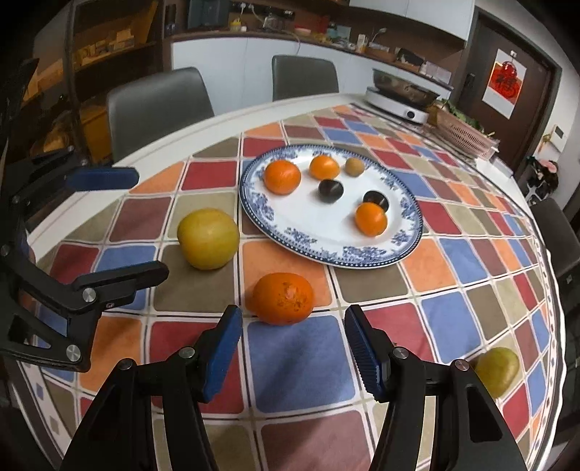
Estimate the camera's range to the spot at (290, 370). (Unit: centimetres) Answer in a sentence.
The camera's distance to the spot at (290, 370) comes out to 13.6 cm.
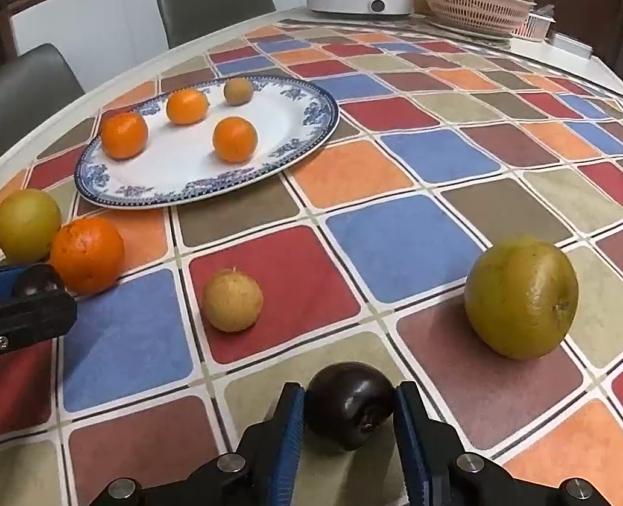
Estimate the camera's range to the spot at (288, 327). (Unit: centimetres) Answer in a sentence.
The camera's distance to the spot at (288, 327) comes out to 15.7 cm.
